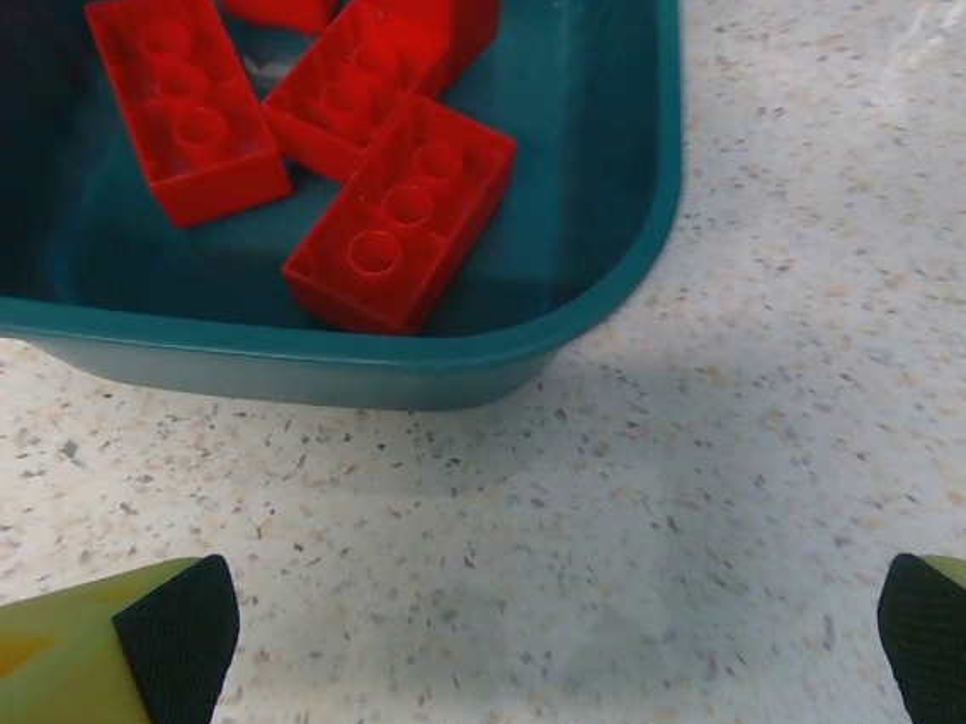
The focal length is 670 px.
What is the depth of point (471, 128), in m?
0.178
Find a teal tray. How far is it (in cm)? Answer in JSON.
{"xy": [133, 299], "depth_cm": 17.0}
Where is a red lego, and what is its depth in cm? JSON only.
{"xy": [198, 130], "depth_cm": 17.2}
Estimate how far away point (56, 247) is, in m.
0.171
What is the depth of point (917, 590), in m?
0.085
